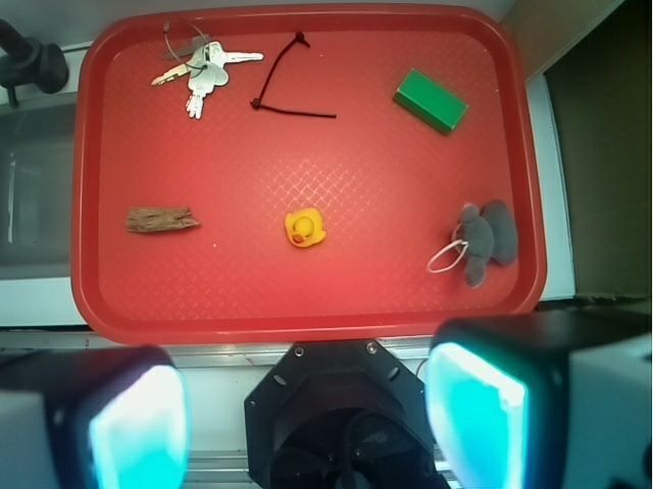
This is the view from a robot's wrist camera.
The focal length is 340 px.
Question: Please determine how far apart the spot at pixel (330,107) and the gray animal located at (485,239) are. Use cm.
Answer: Roughly 18.6 centimeters

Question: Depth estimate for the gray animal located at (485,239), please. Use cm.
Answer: Roughly 29.3 centimeters

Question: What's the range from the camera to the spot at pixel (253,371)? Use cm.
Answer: Roughly 30.1 centimeters

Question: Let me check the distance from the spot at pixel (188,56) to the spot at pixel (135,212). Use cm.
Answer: Roughly 16.0 centimeters

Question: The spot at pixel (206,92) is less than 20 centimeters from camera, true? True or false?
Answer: False

